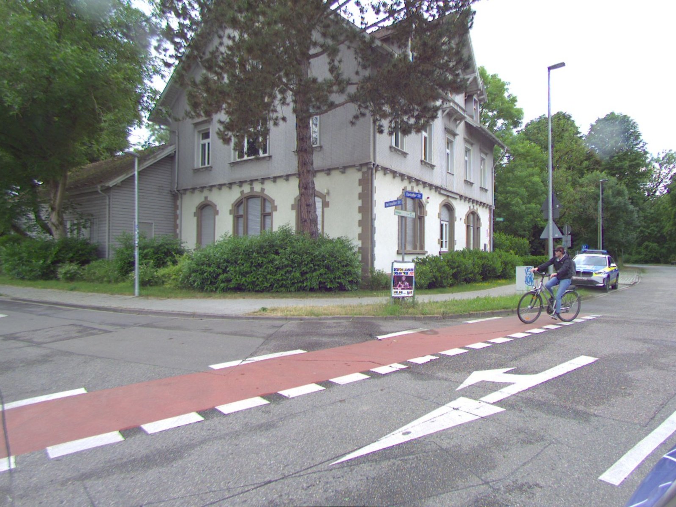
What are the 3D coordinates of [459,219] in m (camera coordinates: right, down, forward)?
(7.09, -1.89, 24.33)

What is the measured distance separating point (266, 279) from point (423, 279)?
19.2 feet

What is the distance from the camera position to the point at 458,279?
700 inches

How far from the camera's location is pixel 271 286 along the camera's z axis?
1374cm

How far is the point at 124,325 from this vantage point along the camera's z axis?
9143mm

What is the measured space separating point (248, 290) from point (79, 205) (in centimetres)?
1467

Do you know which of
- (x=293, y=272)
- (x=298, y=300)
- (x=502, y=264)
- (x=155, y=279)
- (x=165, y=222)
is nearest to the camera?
(x=298, y=300)

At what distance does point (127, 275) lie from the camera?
55.2ft

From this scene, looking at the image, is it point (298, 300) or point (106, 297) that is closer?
point (298, 300)

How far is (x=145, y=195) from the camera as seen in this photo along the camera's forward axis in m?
22.6

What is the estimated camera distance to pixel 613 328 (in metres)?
8.30

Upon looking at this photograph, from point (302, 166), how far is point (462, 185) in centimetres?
1303

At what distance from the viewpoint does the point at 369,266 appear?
14.9 meters

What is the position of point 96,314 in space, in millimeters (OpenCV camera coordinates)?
(-6062, 1469, 10600)

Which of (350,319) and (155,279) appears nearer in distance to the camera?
(350,319)

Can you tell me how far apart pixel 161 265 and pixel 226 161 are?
6144mm

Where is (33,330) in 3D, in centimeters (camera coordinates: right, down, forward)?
(-617, 150, 853)

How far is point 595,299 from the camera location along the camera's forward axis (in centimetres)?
1455

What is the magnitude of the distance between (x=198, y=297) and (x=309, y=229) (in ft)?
14.0

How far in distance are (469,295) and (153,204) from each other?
17.4m

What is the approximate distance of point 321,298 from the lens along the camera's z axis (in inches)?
508

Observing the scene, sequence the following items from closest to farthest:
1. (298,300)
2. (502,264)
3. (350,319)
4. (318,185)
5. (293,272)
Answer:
(350,319), (298,300), (293,272), (318,185), (502,264)

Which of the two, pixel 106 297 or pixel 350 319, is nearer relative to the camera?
pixel 350 319
